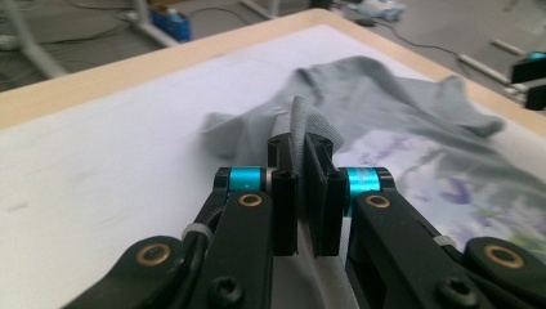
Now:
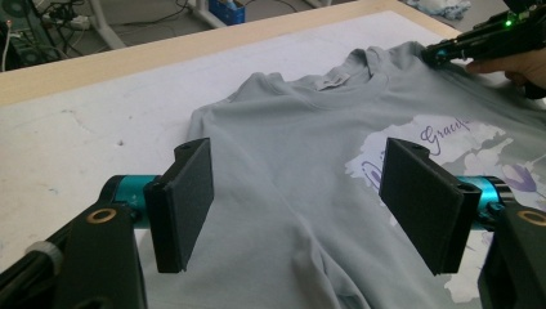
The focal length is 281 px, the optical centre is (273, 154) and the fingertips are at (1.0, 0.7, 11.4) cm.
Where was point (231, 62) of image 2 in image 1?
[157, 93]
